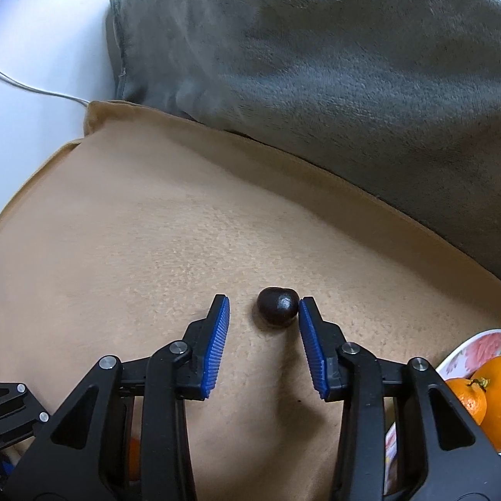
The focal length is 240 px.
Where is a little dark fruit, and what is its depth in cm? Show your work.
Position in the image: (277, 306)
Endpoints: (275, 326), (279, 287)
Apparent size = √((279 − 275)² + (326 − 287)²) = 39 px
Real size ≈ 2.1 cm
Depth = focal length × real size / apparent size = 240 × 2.1 / 39 = 12.9 cm
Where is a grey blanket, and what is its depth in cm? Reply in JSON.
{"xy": [336, 86], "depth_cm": 10.5}
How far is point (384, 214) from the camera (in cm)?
14.8
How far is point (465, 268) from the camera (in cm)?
12.5
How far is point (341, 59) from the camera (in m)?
0.094
